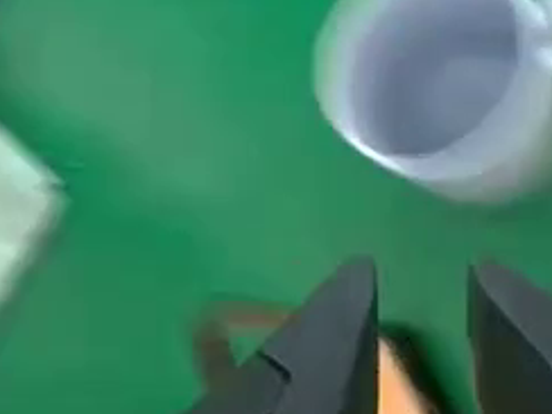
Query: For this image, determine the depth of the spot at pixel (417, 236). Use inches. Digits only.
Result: 15.2
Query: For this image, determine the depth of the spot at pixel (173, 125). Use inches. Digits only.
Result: 19.3
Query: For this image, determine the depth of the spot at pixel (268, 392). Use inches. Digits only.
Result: 2.6
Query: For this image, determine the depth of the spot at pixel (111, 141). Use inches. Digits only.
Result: 20.3
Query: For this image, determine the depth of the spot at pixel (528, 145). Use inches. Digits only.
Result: 11.6
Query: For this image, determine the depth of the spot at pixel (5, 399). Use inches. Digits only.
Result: 20.0
